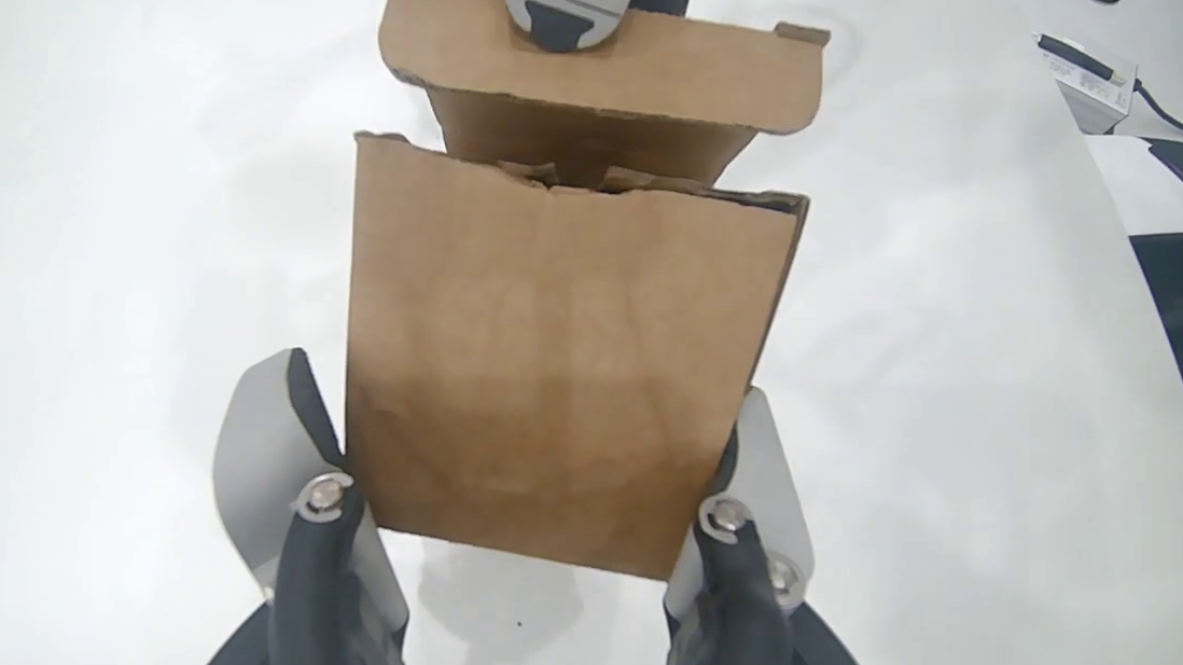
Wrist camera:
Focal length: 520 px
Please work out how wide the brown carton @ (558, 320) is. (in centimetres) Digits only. 7.7
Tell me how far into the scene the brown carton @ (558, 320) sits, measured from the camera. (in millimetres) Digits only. 95
